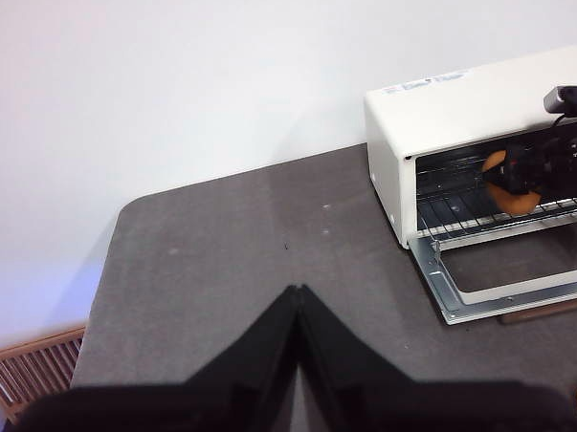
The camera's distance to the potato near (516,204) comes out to 57.5 centimetres.
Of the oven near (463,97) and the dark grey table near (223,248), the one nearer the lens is the oven.
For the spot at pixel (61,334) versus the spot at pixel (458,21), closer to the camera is the spot at pixel (458,21).
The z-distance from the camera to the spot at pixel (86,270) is 107.7 centimetres.
